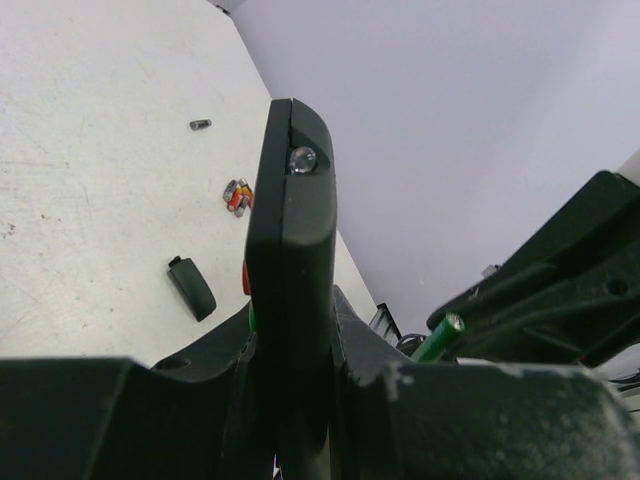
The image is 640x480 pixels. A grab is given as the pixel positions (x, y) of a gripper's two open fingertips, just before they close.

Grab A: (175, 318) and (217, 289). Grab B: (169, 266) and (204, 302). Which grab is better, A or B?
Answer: A

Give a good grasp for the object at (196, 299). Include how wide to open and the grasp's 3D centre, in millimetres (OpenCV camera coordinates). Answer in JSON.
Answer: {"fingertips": [[169, 304], [207, 275]], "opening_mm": 66, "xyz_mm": [-118, 41, 360]}

